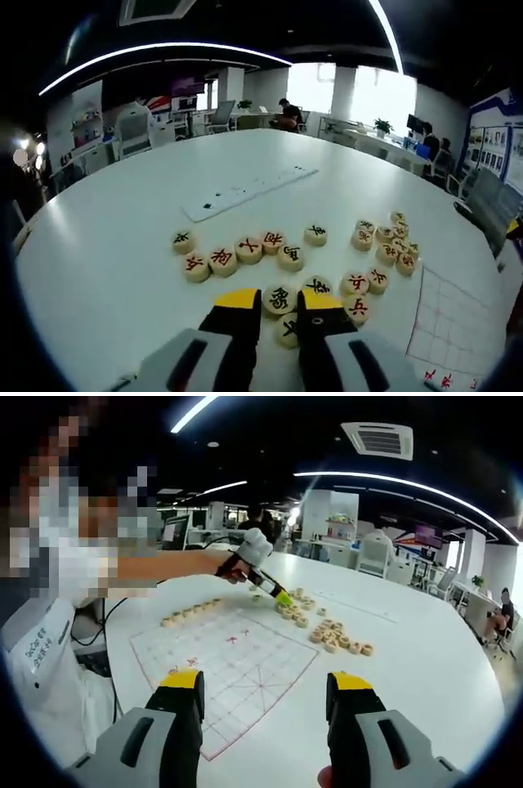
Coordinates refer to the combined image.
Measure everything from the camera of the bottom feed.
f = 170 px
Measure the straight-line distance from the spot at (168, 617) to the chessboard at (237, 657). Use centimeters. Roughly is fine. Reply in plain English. The 3D distance between the spot at (168, 617) and the chessboard at (237, 657) comes to 19 cm.
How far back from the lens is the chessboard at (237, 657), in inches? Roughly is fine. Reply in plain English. From the viewpoint of this photo, the chessboard at (237, 657) is 11 in away.
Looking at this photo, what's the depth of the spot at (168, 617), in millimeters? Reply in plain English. The distance between the lens and the spot at (168, 617) is 335 mm.
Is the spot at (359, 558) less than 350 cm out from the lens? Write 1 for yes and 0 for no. 1
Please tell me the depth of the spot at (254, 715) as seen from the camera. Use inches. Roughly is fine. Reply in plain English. In this image, the depth of the spot at (254, 715) is roughly 7 in.
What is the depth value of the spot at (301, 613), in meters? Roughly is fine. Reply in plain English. The spot at (301, 613) appears at a camera distance of 0.42 m.
